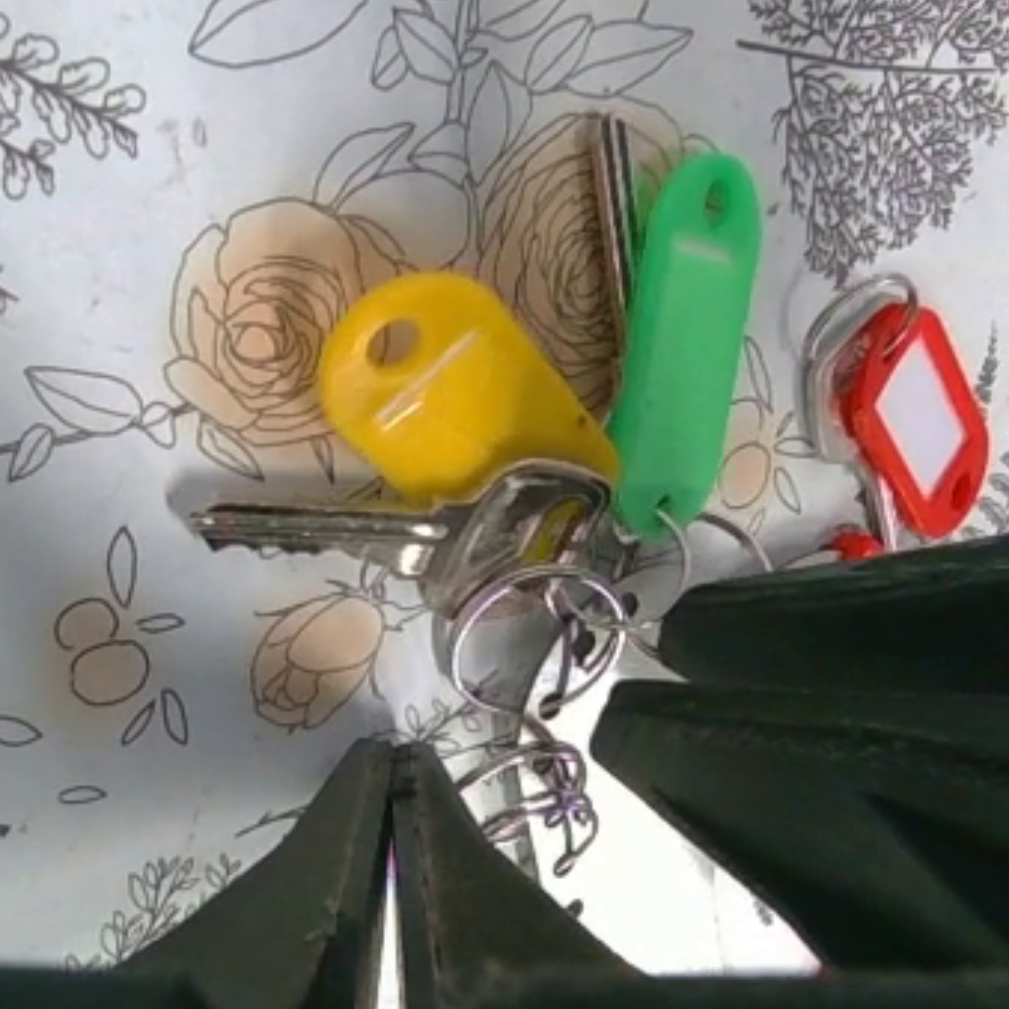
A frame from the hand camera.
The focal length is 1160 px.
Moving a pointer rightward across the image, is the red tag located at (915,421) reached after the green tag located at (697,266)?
Yes
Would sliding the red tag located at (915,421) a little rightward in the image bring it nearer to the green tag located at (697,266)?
No
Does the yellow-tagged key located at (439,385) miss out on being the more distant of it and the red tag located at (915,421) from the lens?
Yes
